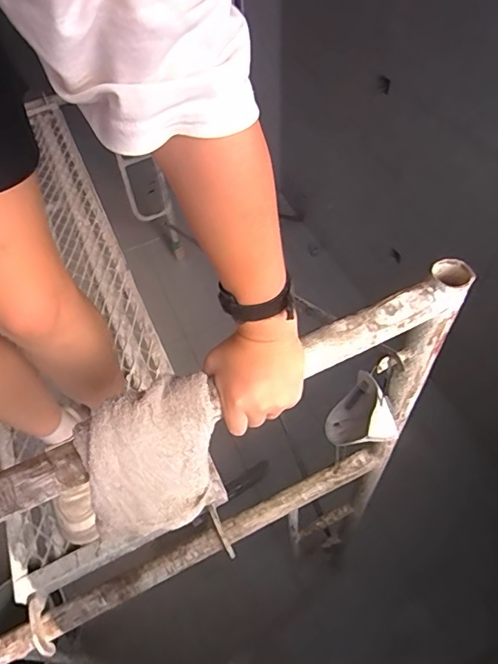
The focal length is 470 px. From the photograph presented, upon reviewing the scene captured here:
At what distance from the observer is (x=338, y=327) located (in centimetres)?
49.5

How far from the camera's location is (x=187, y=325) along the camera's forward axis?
8.314 ft

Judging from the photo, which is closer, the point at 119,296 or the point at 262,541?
the point at 119,296

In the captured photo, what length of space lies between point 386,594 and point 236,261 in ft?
6.654

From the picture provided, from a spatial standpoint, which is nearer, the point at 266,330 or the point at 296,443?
the point at 266,330

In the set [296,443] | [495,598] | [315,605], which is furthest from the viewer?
[315,605]

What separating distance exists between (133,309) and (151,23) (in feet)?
3.280

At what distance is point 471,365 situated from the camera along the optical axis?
6.440 feet

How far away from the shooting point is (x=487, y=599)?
1794 millimetres

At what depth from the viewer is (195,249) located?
2.547m

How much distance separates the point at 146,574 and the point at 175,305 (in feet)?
6.180

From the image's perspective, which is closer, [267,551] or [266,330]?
[266,330]

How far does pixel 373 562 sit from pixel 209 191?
2.088 meters

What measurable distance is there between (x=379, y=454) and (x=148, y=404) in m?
0.588

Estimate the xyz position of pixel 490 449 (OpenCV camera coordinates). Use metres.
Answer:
(0.964, 0.463, 1.938)

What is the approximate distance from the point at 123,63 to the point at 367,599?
219.8 cm

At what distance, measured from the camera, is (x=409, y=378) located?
0.657 meters

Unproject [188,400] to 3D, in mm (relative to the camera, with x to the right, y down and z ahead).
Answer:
(-57, 63, 441)

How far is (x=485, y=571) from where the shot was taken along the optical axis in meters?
1.840

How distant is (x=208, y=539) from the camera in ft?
2.757

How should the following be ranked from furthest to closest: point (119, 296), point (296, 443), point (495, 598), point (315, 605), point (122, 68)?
point (315, 605), point (495, 598), point (296, 443), point (119, 296), point (122, 68)

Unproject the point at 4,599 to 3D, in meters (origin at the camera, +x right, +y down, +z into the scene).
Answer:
(-0.837, 0.908, 1.639)

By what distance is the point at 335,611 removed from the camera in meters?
1.980
